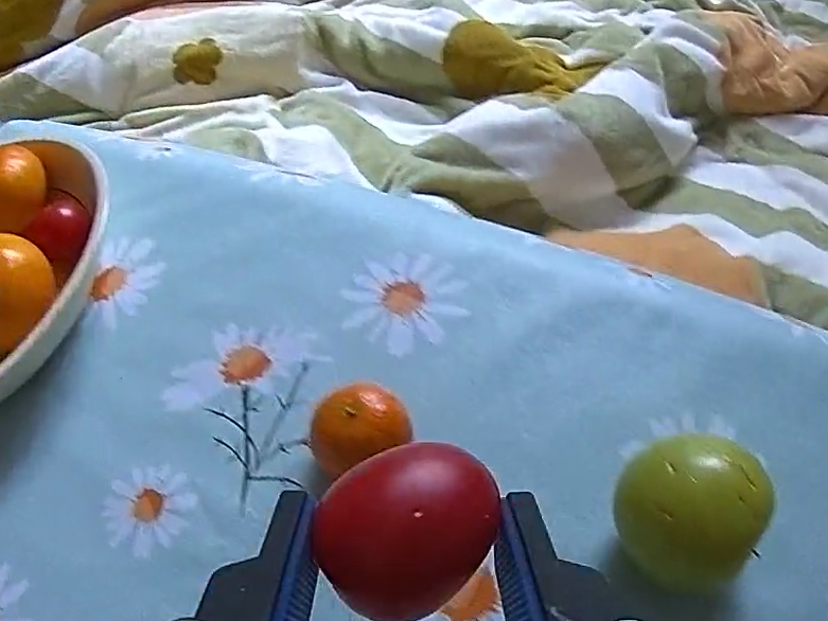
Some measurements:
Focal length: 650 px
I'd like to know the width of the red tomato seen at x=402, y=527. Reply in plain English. Edge to edge, the red tomato seen at x=402, y=527 spans 34 millimeters.
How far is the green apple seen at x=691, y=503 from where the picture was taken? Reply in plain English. The camera sees the green apple seen at x=691, y=503 at a depth of 181 millimeters.
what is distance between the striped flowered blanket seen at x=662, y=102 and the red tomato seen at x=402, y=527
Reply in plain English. The segment joining the striped flowered blanket seen at x=662, y=102 and the red tomato seen at x=402, y=527 has a length of 605 millimeters.
